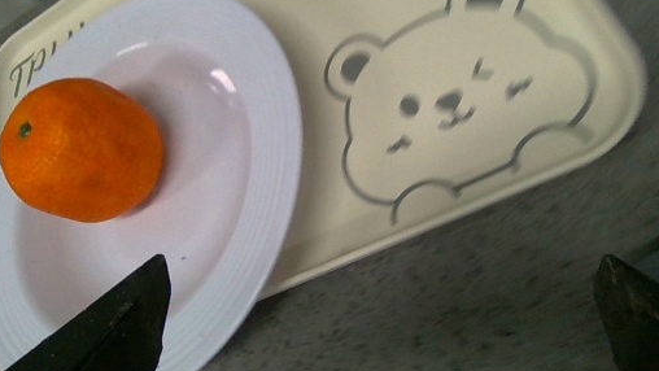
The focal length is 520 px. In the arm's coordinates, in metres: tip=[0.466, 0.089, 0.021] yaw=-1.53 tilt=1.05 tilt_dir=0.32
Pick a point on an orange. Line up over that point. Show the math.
Orange: at (82, 147)
Going straight down, the gripper lands at: (483, 340)
Gap right in the image: about -0.159 m
Gap up in the image: about 0.083 m
Image right, in the arm's axes = (cos(yaw), sin(yaw)) = (cos(-1.53), sin(-1.53)) = (0.041, -0.999)
Image up, in the arm's axes = (-sin(yaw), cos(yaw)) = (0.999, 0.041)
Move = gap right * image right + gap up * image up = -0.159 * (0.041, -0.999) + 0.083 * (0.999, 0.041) = (0.076, 0.162) m
New position = tip + move = (0.466, 0.089) + (0.076, 0.162) = (0.542, 0.251) m
Distance to move = sqrt(0.076^2 + 0.162^2) = 0.179 m
Already lined up (within 0.02 m)? 0.179 >= 0.02, so no
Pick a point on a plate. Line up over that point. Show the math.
Plate: at (191, 52)
Going straight down, the gripper lands at: (483, 340)
Gap right in the image: about -0.136 m
Gap up in the image: about 0.154 m
Image right, in the arm's axes = (cos(yaw), sin(yaw)) = (cos(-1.53), sin(-1.53)) = (0.041, -0.999)
Image up, in the arm's axes = (-sin(yaw), cos(yaw)) = (0.999, 0.041)
Move = gap right * image right + gap up * image up = -0.136 * (0.041, -0.999) + 0.154 * (0.999, 0.041) = (0.148, 0.142) m
New position = tip + move = (0.466, 0.089) + (0.148, 0.142) = (0.614, 0.231) m
Distance to move = sqrt(0.148^2 + 0.142^2) = 0.205 m
Already lined up (within 0.02 m)? 0.205 >= 0.02, so no
